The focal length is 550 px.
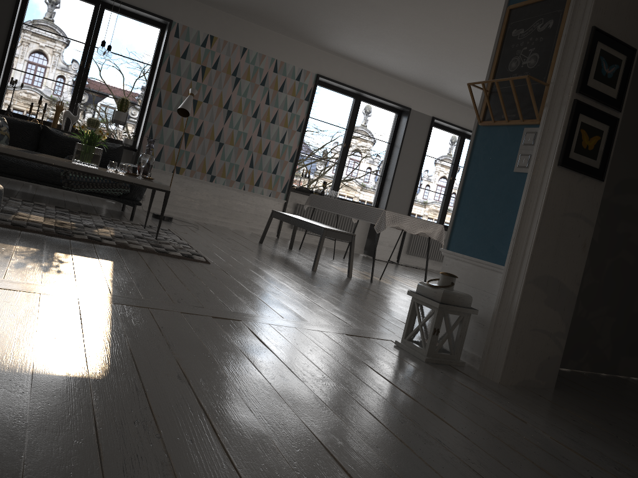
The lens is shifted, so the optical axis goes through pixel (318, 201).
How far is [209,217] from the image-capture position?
807 cm

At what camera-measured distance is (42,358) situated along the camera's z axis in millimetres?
1729

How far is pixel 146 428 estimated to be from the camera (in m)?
1.45

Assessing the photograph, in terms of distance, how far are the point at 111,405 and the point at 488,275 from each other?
87.7 inches

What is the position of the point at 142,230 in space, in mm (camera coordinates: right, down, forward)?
(-1694, 281, 5287)

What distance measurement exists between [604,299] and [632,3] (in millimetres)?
1961

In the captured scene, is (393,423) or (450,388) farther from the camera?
(450,388)

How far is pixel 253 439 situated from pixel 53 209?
440cm

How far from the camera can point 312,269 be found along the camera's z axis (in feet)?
18.4

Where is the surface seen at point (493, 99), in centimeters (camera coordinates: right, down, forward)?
(108, -63, 341)

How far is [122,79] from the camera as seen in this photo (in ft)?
119

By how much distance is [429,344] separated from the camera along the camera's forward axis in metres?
2.95

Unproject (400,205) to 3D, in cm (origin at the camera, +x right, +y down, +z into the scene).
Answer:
(140, 7, 948)

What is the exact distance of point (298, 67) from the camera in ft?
27.6

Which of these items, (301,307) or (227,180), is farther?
(227,180)

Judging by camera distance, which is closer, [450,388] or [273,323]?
[450,388]

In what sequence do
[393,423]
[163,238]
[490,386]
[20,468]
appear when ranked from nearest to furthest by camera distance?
1. [20,468]
2. [393,423]
3. [490,386]
4. [163,238]

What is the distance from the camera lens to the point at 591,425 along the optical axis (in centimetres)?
253

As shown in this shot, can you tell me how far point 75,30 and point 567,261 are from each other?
37515 millimetres

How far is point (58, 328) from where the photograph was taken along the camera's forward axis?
2.04 metres

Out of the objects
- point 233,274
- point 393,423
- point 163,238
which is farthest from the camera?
point 163,238

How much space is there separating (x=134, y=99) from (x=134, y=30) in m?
4.49

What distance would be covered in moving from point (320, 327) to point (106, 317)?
4.08 ft
